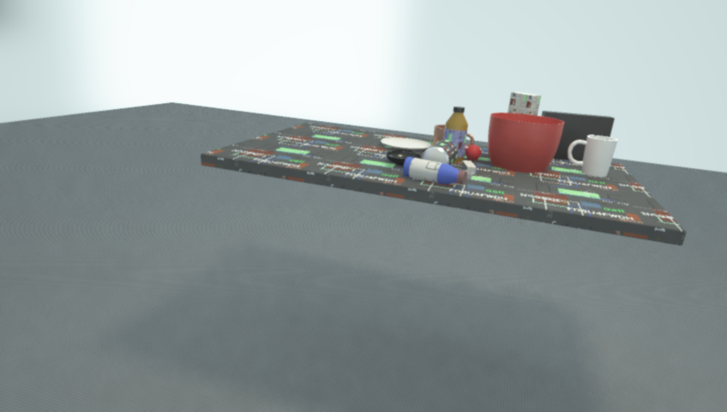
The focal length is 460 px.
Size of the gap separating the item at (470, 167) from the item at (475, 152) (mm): 74
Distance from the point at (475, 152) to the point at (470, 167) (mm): 145
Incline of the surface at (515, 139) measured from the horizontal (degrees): 86
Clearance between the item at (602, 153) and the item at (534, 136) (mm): 37
